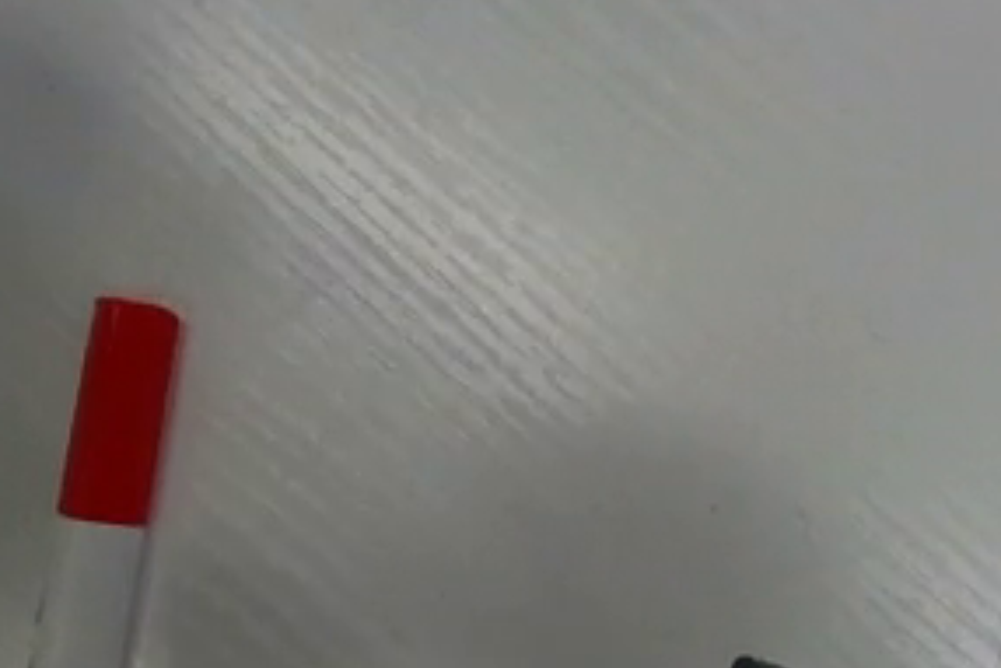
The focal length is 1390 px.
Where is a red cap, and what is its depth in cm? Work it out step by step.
Position in the image: (124, 400)
Edges: (101, 523), (139, 303)
Apparent size = √((139 − 101)² + (523 − 303)²) = 223 px
True size ≈ 3.0 cm
Depth = focal length × true size ÷ apparent size = 1390 × 3.0 ÷ 223 = 18.7 cm
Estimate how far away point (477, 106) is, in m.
0.185
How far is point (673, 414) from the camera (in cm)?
18.3
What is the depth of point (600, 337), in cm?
18.4
